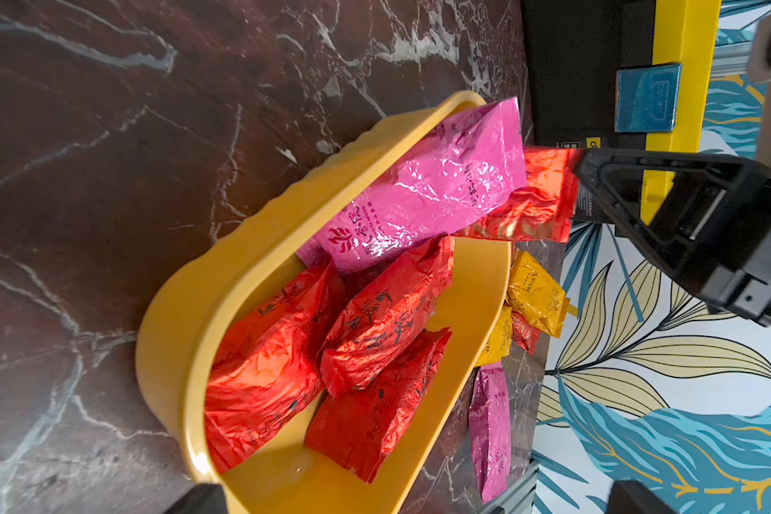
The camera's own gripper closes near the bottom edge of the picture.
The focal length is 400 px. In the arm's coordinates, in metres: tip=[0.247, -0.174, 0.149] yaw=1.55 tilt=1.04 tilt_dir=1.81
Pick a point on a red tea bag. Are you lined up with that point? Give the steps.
Red tea bag: pixel (533, 204)
Going straight down, the gripper lands at: (147, 369)
Error right in the picture ≈ 0.182 m
Error up in the picture ≈ 0.048 m
Picture right, in the arm's axes = (cos(yaw), sin(yaw)) = (cos(1.55), sin(1.55)) = (0.021, 1.000)
Picture up, in the arm's axes = (-sin(yaw), cos(yaw)) = (-1.000, 0.021)
Move = error right * picture right + error up * picture up = 0.182 * (0.021, 1.000) + 0.048 * (-1.000, 0.021) = (-0.044, 0.183) m
Goal = tip + move = (0.247, -0.174) + (-0.044, 0.183) = (0.203, 0.009) m
Length of the move = sqrt((-0.044)^2 + 0.183^2) = 0.188 m
Lined up (within 0.02 m)? 0.188 >= 0.02, so no
